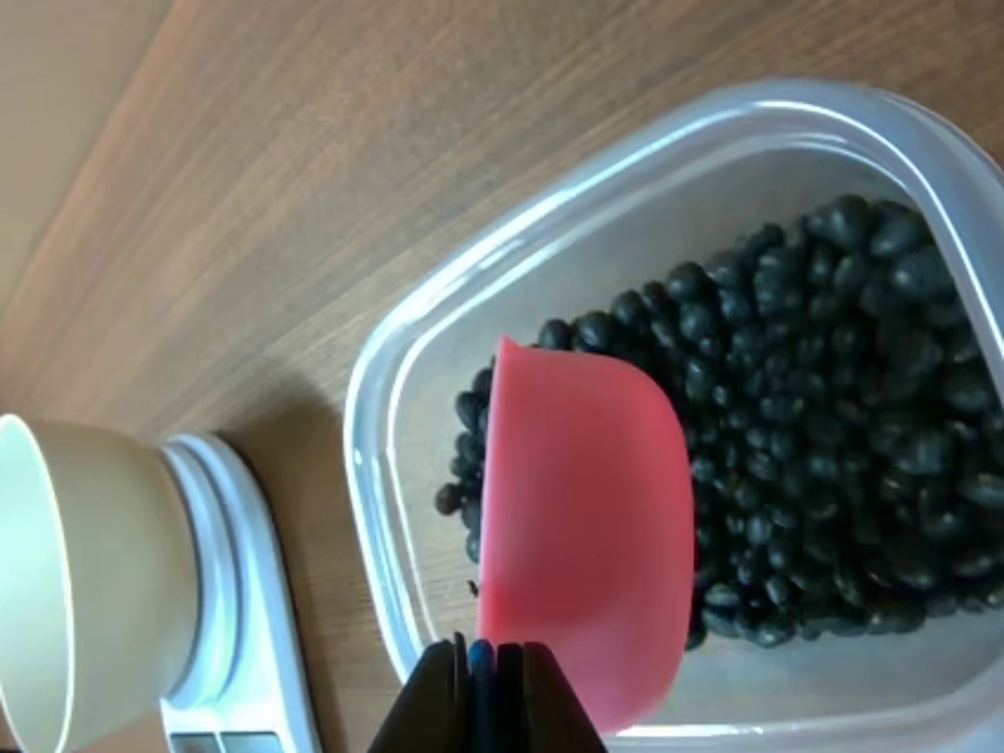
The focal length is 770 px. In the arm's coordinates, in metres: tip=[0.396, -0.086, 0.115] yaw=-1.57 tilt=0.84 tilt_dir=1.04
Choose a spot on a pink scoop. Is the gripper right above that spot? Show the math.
Pink scoop: at (586, 564)
Where the gripper would land: (632, 621)
Offset right in the picture ~ -0.006 m
Offset up in the picture ~ 0.008 m
Picture right, in the arm's axes = (cos(yaw), sin(yaw)) = (cos(-1.57), sin(-1.57)) = (0.001, -1.000)
Picture up, in the arm's axes = (-sin(yaw), cos(yaw)) = (1.000, 0.001)
Move = offset right * picture right + offset up * picture up = -0.006 * (0.001, -1.000) + 0.008 * (1.000, 0.001) = (0.008, 0.006) m
Target = tip + move = (0.396, -0.086) + (0.008, 0.006) = (0.404, -0.080) m
Distance to move = sqrt(0.008**2 + 0.006**2) = 0.010 m
Lined up (within 0.02 m)? 0.010 < 0.02, so yes
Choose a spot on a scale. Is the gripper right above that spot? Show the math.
Scale: at (240, 721)
Where the gripper would land: (632, 621)
Offset right in the picture ~ -0.286 m
Offset up in the picture ~ -0.140 m
Picture right, in the arm's axes = (cos(yaw), sin(yaw)) = (cos(-1.57), sin(-1.57)) = (0.001, -1.000)
Picture up, in the arm's axes = (-sin(yaw), cos(yaw)) = (1.000, 0.001)
Move = offset right * picture right + offset up * picture up = -0.286 * (0.001, -1.000) + (-0.140) * (1.000, 0.001) = (-0.140, 0.286) m
Target = tip + move = (0.396, -0.086) + (-0.140, 0.286) = (0.256, 0.200) m
Distance to move = sqrt((-0.140)**2 + 0.286**2) = 0.318 m
Lined up (within 0.02 m)? 0.318 >= 0.02, so no
